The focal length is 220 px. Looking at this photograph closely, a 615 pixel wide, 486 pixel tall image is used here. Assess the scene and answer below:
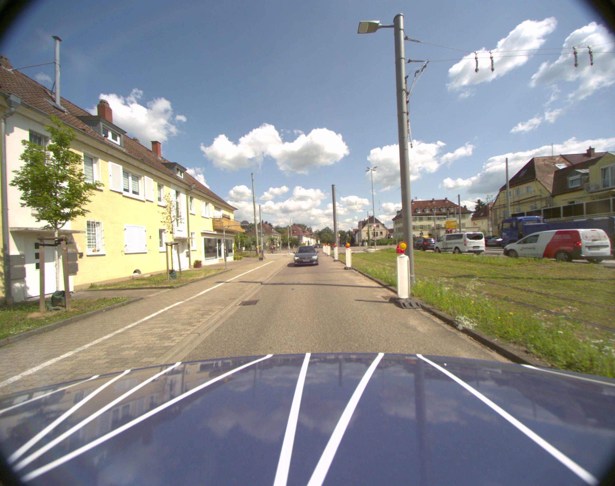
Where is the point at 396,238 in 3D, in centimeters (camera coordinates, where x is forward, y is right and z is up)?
(7346, 2998, 239)

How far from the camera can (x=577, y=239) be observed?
35.6ft

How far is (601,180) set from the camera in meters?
22.3

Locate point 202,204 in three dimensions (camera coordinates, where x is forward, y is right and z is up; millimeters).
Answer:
(18741, -9229, 3546)

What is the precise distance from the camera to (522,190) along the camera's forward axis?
31.4 meters

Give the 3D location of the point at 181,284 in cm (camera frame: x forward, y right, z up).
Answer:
(946, -557, -172)

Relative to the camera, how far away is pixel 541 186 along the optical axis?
28679 millimetres

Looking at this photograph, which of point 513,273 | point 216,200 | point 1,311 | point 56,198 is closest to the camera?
point 56,198

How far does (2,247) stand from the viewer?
21.0 ft

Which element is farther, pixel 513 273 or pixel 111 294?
pixel 513 273

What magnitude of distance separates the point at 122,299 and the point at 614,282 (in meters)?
17.0

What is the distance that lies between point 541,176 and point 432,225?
47.4 meters

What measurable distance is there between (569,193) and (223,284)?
38639 mm

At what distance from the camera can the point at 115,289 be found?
29.4 ft

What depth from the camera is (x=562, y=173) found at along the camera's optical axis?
1107 inches

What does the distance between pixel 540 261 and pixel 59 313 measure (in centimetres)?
2200

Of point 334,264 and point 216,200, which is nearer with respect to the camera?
point 334,264

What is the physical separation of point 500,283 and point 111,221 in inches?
657

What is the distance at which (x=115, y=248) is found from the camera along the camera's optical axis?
33.7 feet

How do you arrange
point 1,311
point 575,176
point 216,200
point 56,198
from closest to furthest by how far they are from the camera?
point 56,198 → point 1,311 → point 216,200 → point 575,176

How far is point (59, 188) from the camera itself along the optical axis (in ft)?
17.7

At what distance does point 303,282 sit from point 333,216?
1816 cm

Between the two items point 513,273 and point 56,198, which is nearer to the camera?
point 56,198
